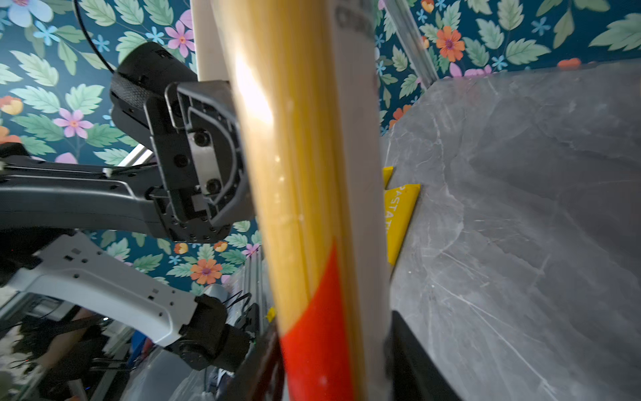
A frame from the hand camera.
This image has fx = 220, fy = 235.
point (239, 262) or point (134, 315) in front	point (134, 315)
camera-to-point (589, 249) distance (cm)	22.1
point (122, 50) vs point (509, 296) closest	point (509, 296)
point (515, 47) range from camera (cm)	45.0
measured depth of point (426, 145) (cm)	49.2
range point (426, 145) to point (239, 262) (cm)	64.1
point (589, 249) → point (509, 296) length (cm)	8.5
